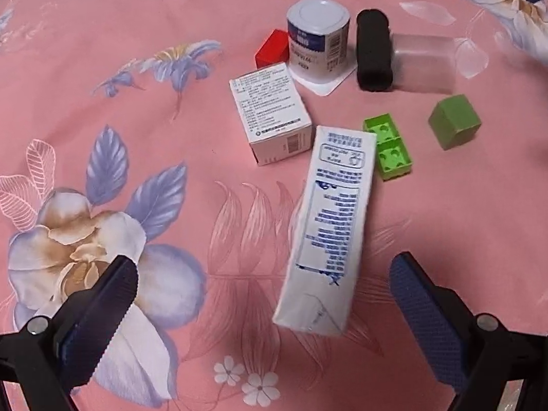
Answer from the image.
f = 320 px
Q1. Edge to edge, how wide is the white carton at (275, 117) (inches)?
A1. 1.7 in

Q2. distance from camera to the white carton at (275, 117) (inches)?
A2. 8.0 in

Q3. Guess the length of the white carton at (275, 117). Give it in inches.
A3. 2.6 in

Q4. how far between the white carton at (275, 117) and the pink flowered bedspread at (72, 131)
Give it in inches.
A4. 8.1 in

